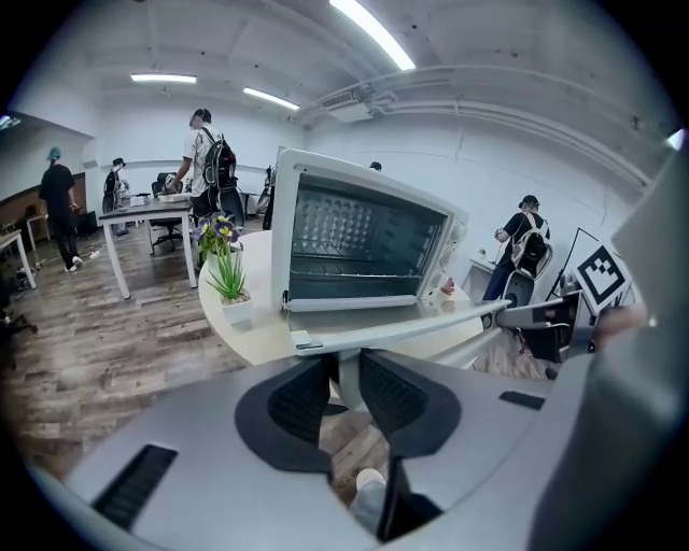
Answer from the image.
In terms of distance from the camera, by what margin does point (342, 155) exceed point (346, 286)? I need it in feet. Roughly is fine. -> 10 ft
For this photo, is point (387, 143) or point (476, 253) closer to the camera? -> point (476, 253)
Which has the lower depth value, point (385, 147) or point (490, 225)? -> point (490, 225)
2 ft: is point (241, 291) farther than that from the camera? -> no
